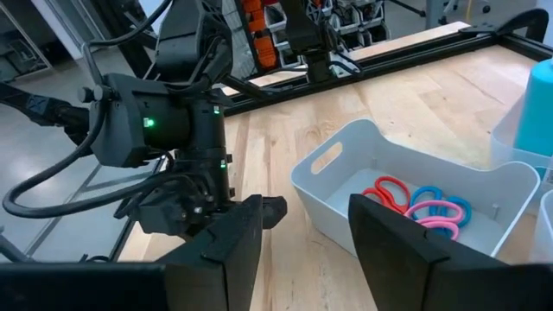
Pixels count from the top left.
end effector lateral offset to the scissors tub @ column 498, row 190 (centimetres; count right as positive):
20.1
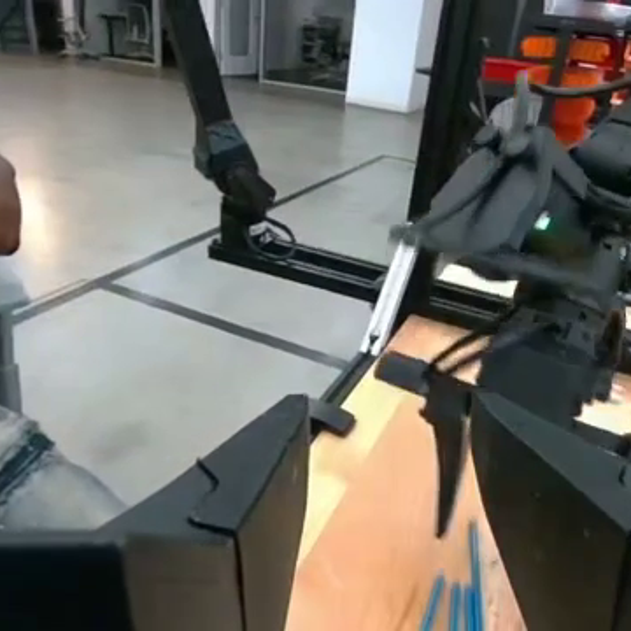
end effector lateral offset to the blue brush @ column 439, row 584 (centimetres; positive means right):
5.3
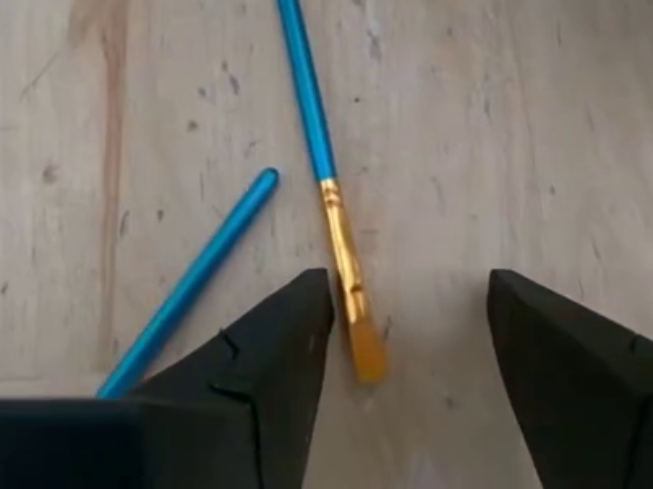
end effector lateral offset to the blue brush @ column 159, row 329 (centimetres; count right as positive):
-4.5
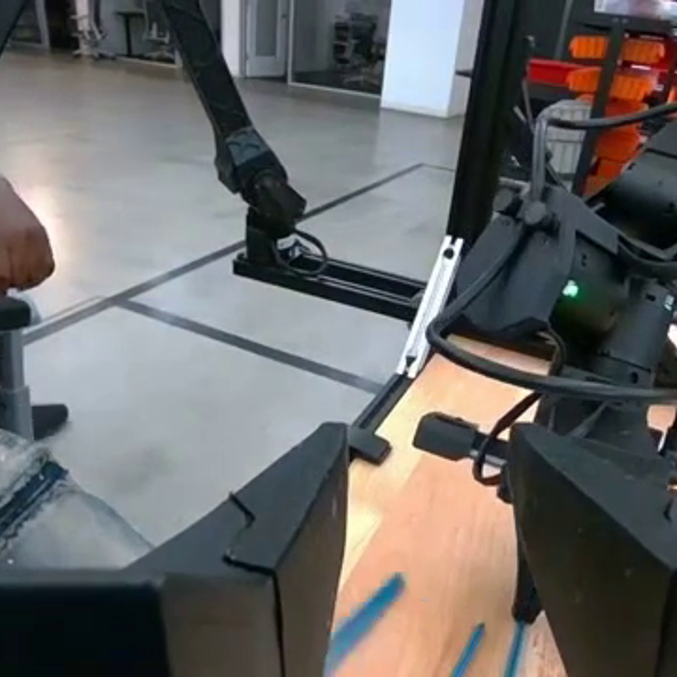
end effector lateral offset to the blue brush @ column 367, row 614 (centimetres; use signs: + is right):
-1.2
